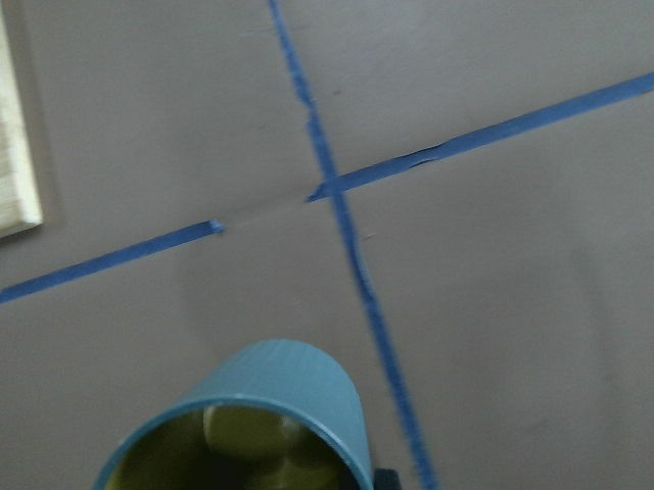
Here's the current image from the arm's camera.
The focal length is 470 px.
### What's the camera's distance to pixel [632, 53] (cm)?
27.4

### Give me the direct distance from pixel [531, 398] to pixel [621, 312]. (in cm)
7.0

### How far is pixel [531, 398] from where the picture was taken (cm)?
27.3

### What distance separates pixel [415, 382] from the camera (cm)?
28.5

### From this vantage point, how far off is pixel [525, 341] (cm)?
27.5

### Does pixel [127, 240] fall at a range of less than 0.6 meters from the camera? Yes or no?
yes

